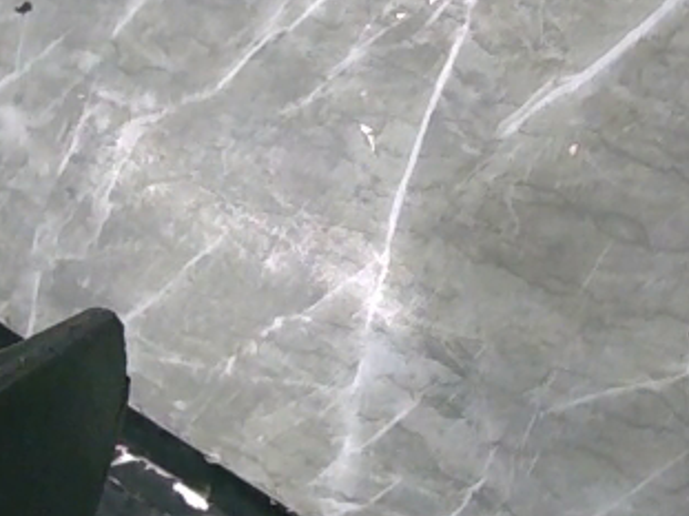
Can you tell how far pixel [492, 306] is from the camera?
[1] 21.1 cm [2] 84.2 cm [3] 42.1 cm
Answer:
[1] 21.1 cm
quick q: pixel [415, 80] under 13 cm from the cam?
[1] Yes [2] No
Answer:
[2] No
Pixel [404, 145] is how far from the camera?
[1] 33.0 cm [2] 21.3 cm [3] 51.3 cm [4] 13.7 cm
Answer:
[2] 21.3 cm
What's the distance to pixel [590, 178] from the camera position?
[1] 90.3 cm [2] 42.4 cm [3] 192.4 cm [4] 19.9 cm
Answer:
[4] 19.9 cm
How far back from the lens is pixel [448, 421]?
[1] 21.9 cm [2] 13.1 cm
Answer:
[1] 21.9 cm
